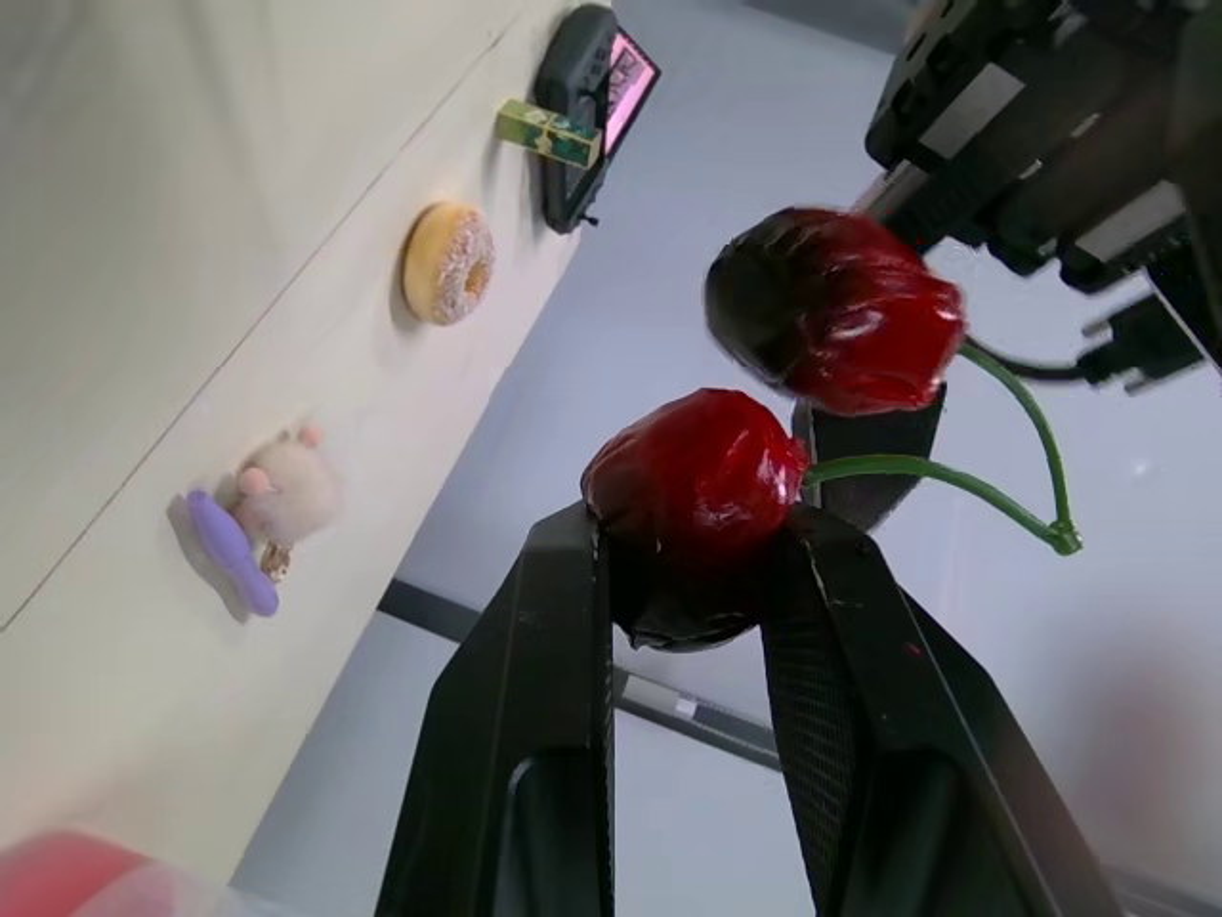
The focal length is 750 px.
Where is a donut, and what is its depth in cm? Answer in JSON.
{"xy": [451, 253], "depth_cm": 43.8}
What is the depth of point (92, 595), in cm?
28.2
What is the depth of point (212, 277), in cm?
28.4
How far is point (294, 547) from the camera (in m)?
0.437
